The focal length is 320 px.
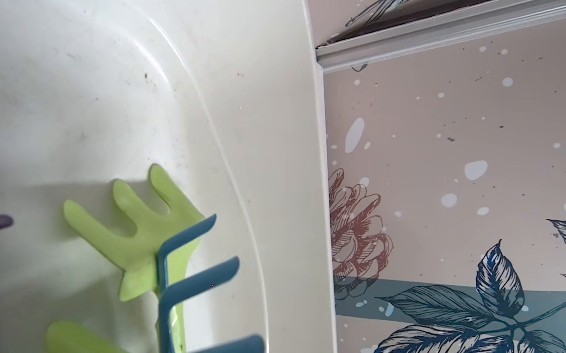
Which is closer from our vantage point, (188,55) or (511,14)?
(188,55)

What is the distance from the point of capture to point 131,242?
11.2 centimetres

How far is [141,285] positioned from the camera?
0.108 meters

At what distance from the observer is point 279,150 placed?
181 mm

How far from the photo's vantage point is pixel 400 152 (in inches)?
26.66

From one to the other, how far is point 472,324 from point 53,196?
753 mm

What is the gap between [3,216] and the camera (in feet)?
0.281

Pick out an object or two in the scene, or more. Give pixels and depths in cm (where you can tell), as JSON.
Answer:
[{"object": "rake", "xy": [206, 274]}, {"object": "storage box", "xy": [9, 56], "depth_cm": 9.3}]

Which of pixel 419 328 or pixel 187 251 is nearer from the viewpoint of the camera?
pixel 187 251

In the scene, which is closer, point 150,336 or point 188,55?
point 150,336

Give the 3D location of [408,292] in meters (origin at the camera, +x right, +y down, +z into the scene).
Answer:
(0.243, 0.221, 0.694)

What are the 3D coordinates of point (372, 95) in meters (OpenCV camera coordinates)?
(0.160, -0.141, 0.684)

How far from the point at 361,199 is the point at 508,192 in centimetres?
22.6

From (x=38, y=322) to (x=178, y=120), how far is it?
118mm

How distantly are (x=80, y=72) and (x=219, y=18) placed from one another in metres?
0.069

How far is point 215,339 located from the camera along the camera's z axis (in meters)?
0.198

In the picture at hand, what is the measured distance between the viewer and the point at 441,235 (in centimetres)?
66.9

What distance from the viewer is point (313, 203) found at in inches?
7.21
